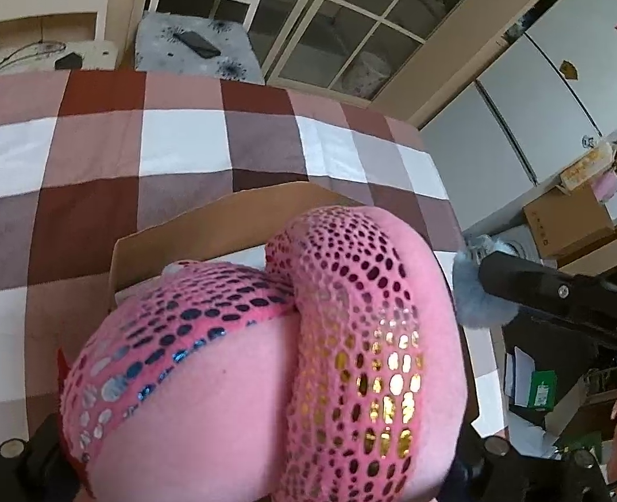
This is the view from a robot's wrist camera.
**Question:** What distance is pixel [207, 476] from the camera at?
**Answer:** 5.8 cm.

**Question:** The pink plush toy at pixel [265, 384] from pixel [257, 185], distance?
**Answer:** 36.1 cm.

**Question:** Say whether pixel [407, 236] is located less than 5.1 cm from the camera that shot this.
**Answer:** No.

**Question:** Need the farther of pixel [308, 263] and pixel [14, 207] from the camera.
**Answer:** Pixel [14, 207].

**Question:** Find the depth of the pink plush toy at pixel [265, 384].
**Answer:** 6.7 cm.

